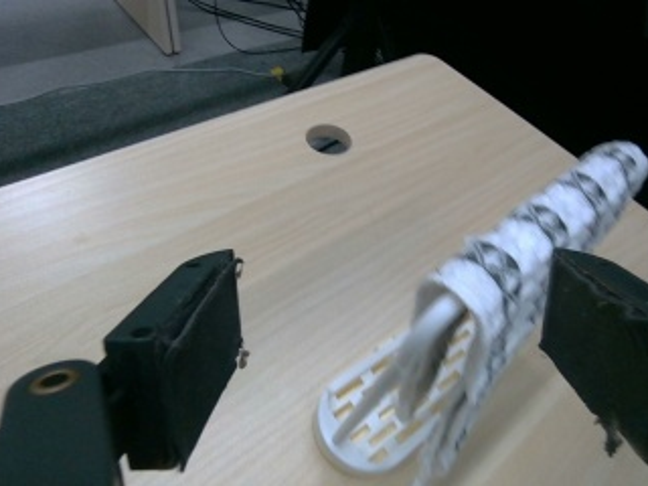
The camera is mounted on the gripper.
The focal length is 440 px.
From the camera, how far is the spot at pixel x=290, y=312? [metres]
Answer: 0.340 m
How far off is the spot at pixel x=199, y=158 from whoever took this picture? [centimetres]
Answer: 42.9 cm
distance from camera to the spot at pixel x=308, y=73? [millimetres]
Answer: 1416 mm
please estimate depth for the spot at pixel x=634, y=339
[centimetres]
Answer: 6.0 cm
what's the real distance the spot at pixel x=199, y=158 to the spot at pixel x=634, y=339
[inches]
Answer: 16.3 in
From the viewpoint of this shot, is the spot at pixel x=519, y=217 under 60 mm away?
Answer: no
